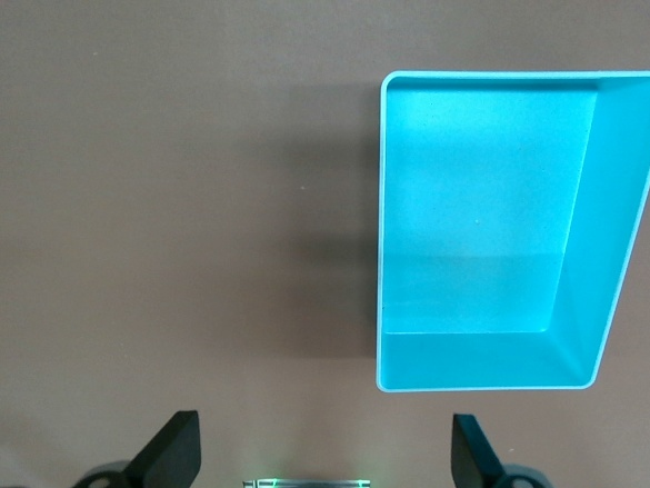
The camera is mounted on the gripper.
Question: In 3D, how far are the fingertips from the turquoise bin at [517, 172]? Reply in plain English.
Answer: Straight-line range from the fingertips to the turquoise bin at [517, 172]: 396 millimeters.

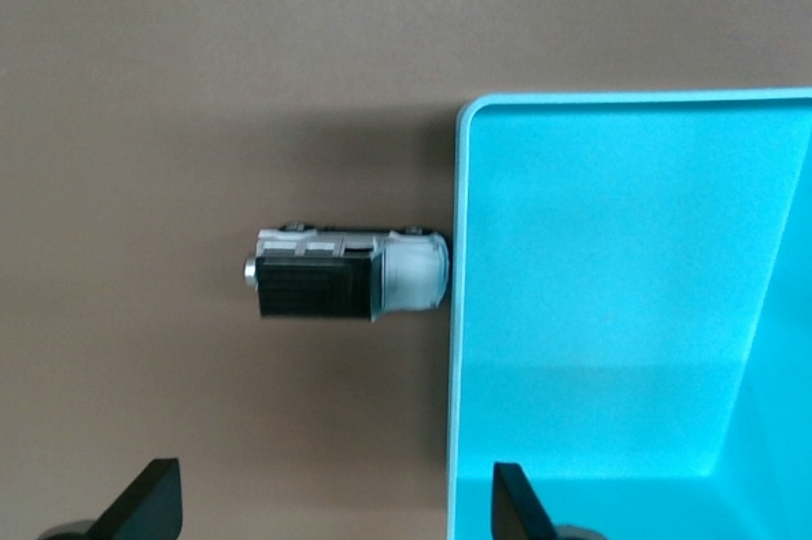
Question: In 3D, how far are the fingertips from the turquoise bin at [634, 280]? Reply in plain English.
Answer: Straight-line range from the fingertips to the turquoise bin at [634, 280]: 289 millimeters.

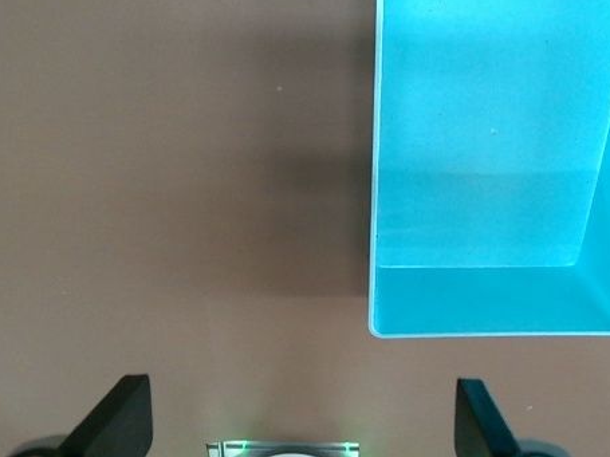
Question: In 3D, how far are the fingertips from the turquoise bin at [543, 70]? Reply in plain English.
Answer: Straight-line range from the fingertips to the turquoise bin at [543, 70]: 398 millimeters.

